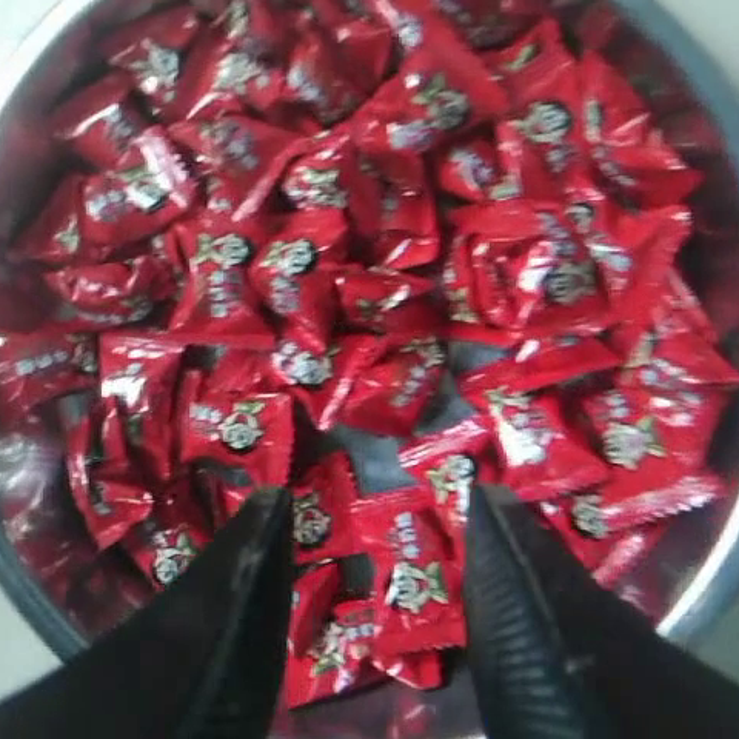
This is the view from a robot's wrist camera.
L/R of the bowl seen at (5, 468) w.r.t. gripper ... left
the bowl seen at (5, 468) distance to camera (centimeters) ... 22.1
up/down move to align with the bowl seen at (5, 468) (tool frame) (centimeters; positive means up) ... -4.1
